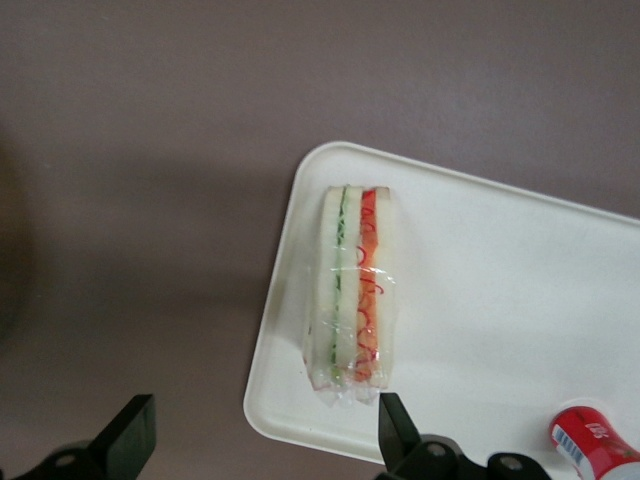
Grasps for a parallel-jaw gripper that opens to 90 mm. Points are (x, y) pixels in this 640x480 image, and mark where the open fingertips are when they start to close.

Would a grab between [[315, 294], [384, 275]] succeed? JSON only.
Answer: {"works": false, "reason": "too_narrow"}

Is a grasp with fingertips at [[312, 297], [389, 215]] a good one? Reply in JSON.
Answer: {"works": false, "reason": "finger_hits_object"}

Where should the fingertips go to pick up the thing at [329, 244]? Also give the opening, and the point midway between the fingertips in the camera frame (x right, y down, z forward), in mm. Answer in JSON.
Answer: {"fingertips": [[292, 277], [405, 284]], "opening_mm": 70, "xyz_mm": [16, 22, 242]}

